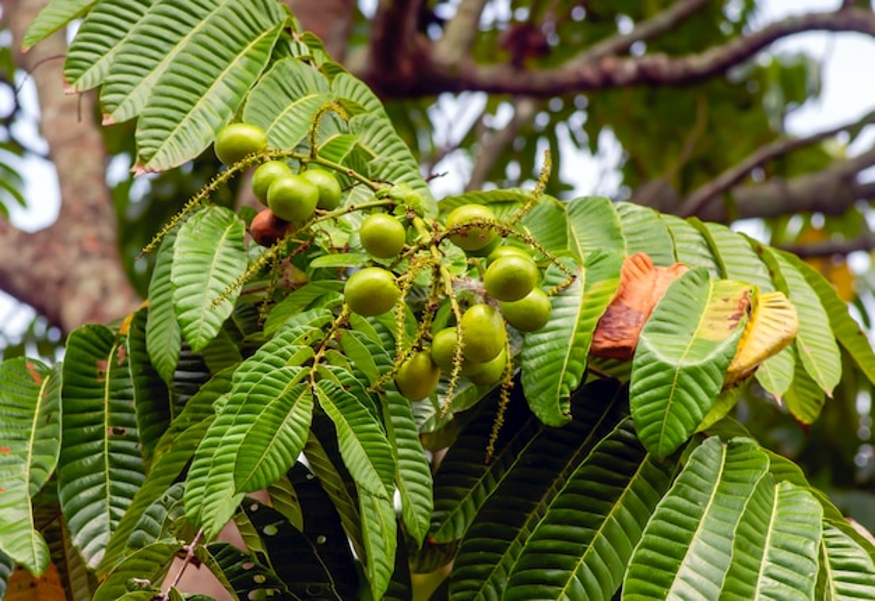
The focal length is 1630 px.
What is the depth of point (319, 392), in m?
0.888
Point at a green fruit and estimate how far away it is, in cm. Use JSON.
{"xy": [371, 291], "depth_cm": 90.1}
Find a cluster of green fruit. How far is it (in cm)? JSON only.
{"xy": [380, 283], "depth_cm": 89.9}
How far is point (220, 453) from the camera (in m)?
0.854
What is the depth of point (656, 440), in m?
0.908
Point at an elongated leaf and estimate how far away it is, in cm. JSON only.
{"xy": [97, 440], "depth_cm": 105.6}
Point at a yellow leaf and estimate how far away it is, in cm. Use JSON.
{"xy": [763, 334], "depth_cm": 97.6}
